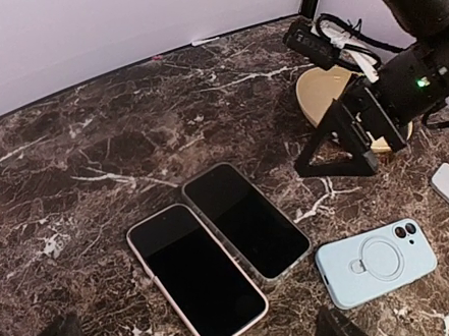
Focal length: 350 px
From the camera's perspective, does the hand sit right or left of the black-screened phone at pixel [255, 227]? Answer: Left.
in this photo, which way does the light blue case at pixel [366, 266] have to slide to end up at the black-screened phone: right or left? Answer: Left.
